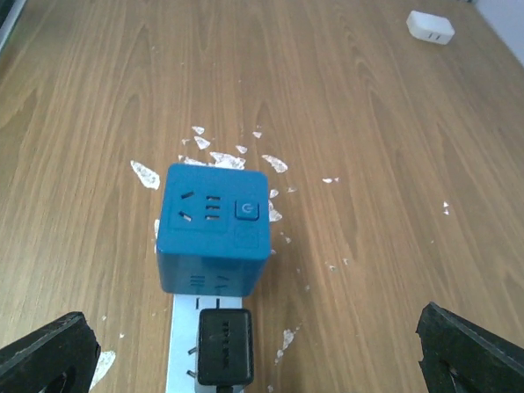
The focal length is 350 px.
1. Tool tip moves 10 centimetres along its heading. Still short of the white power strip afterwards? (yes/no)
No.
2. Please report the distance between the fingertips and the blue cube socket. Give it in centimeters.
9.3 centimetres.
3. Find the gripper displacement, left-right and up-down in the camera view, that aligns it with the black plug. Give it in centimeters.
1.4 centimetres to the left; 5.5 centimetres down.
